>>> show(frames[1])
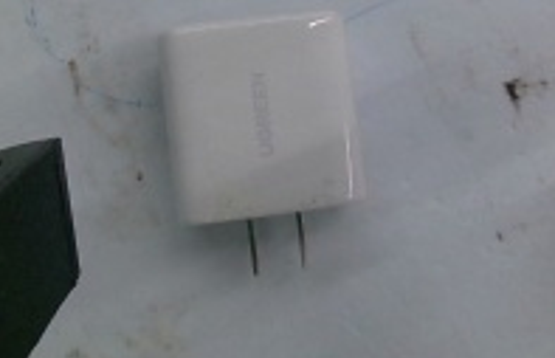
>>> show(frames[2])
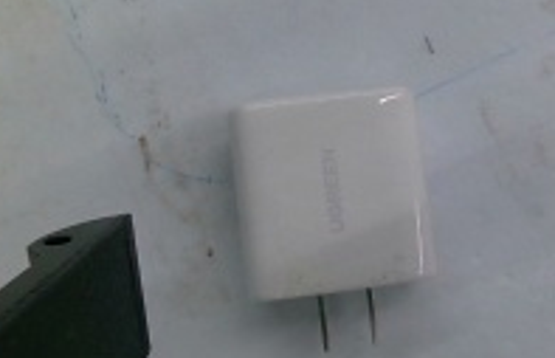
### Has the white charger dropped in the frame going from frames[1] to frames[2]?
yes

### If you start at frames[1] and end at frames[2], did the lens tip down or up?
up

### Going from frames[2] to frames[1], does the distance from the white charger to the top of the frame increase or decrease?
decrease

